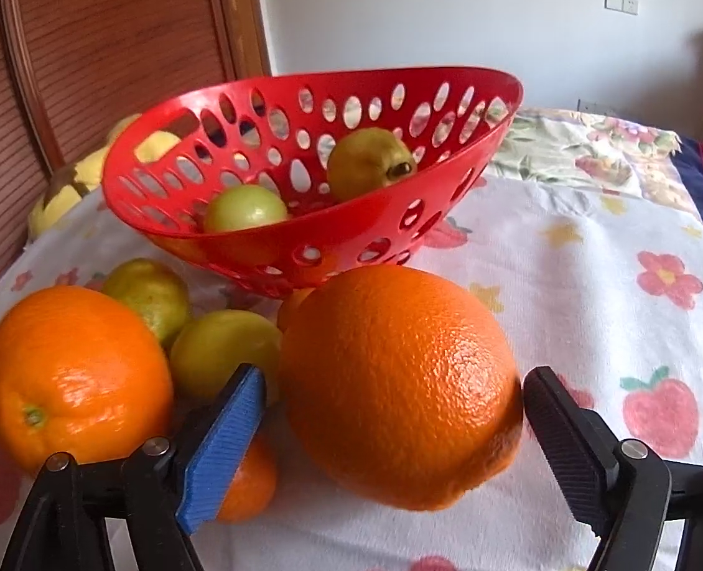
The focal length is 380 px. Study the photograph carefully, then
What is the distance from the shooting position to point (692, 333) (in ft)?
0.50

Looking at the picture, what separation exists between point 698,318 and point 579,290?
8.4 cm

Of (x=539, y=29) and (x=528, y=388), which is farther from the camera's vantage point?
(x=539, y=29)

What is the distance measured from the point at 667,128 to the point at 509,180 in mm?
1957

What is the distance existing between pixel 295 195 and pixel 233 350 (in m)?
0.19

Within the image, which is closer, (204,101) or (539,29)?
(204,101)

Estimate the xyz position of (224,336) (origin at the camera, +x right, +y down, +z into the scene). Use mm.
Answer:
(-51, 21, 148)

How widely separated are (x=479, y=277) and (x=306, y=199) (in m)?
0.16

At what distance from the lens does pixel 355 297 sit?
0.368ft

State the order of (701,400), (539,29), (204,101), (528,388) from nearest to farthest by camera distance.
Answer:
(528,388) → (701,400) → (204,101) → (539,29)

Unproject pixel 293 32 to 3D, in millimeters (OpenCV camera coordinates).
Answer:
(-377, -1443, 1851)

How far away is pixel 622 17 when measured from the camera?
110.3 centimetres

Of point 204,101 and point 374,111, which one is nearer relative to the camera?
point 204,101

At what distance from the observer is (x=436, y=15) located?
1513 millimetres

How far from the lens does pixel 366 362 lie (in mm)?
98

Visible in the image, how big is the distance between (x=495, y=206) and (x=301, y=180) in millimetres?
157

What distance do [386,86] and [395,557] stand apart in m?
0.30

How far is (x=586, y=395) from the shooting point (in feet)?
0.48

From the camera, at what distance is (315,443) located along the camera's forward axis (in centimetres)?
10.5

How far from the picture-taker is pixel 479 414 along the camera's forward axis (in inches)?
3.65

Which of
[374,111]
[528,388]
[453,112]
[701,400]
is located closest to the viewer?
[528,388]

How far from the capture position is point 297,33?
184.7cm

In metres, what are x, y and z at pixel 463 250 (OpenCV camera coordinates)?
(0.070, -0.022, 0.233)
